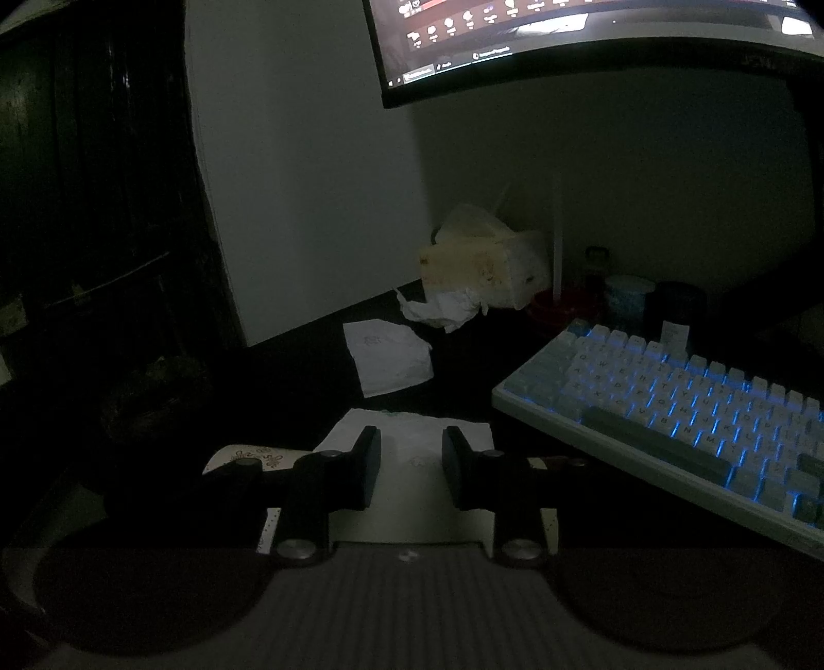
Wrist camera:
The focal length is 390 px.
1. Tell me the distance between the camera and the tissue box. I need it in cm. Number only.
42.5
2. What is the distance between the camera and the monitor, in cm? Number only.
16.2
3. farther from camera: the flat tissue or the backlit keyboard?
flat tissue
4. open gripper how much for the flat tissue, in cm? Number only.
7.2
